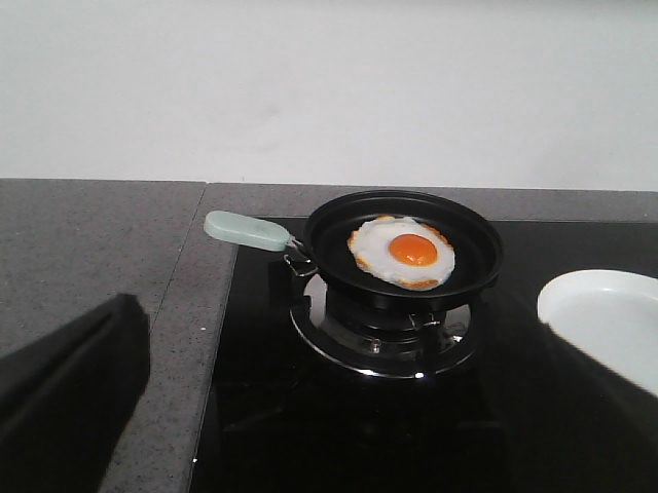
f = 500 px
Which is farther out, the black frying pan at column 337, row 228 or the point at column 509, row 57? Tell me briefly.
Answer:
I'd go with the point at column 509, row 57.
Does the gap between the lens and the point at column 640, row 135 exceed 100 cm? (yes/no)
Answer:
no
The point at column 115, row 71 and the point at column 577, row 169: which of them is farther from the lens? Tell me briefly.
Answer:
The point at column 577, row 169 is the farther one.
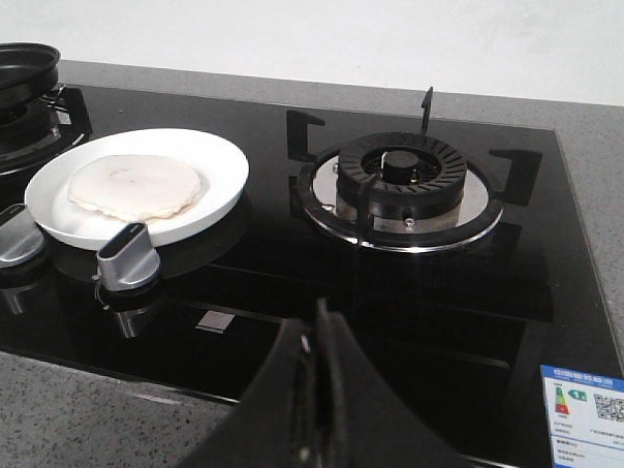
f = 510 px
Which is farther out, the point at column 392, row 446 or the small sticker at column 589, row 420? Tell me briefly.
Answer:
I'd go with the small sticker at column 589, row 420.
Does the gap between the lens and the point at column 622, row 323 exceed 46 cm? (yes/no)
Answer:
no
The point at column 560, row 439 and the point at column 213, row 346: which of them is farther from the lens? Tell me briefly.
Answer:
The point at column 213, row 346 is the farther one.
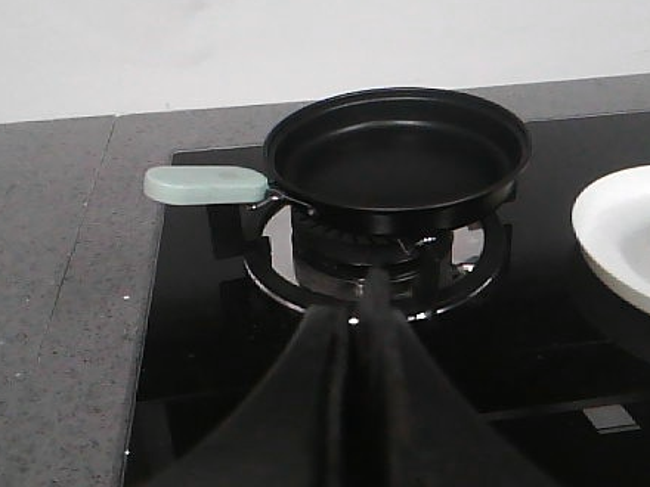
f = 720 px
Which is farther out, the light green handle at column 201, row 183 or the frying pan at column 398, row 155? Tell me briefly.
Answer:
I'd go with the frying pan.
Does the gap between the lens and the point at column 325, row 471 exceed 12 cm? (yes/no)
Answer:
no
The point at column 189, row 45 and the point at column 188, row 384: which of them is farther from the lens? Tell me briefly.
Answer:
The point at column 189, row 45 is the farther one.
